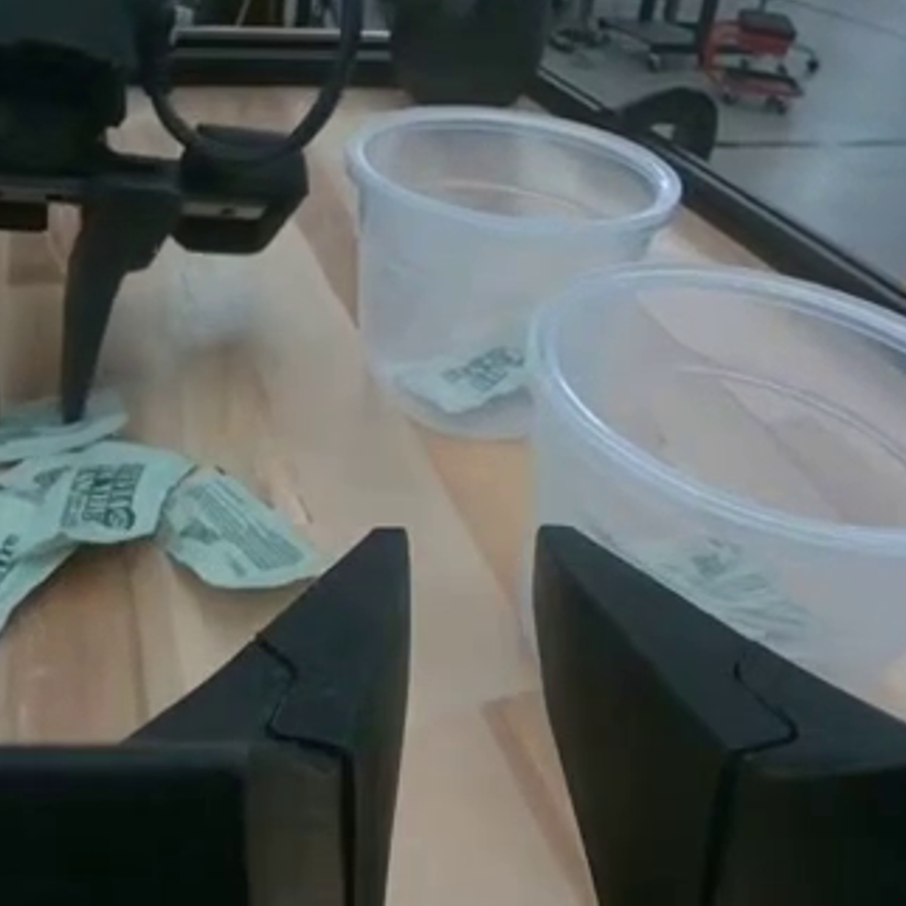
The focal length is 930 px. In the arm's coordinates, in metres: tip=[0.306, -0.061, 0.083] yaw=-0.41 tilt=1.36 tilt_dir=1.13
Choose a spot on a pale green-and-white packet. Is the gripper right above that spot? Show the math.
Pale green-and-white packet: pixel (234, 541)
Spot straight below the gripper: below the image
Gap right in the image ≈ -0.040 m
Gap up in the image ≈ 0.118 m
Image right, in the arm's axes = (cos(yaw), sin(yaw)) = (cos(-0.41), sin(-0.41)) = (0.917, -0.399)
Image up, in the arm's axes = (-sin(yaw), cos(yaw)) = (0.399, 0.917)
Move = gap right × image right + gap up × image up = -0.040 × (0.917, -0.399) + 0.118 × (0.399, 0.917) = (0.010, 0.124) m
New position = tip + move = (0.306, -0.061) + (0.010, 0.124) = (0.316, 0.063) m
Length of the move = √(0.010² + 0.124²) = 0.124 m
Lined up (within 0.02 m)? 0.124 ≥ 0.02, so no
